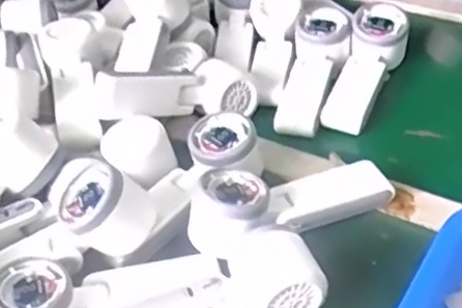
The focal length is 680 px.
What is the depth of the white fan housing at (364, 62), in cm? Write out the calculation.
Edge pixels: (388, 3), (345, 133)
Real size ≈ 13.7 cm
Apparent size = √((388 − 345)² + (133 − 3)²) = 137 px
Distance from the camera = focal length × real size / apparent size = 680 × 13.7 / 137 = 68.0 cm
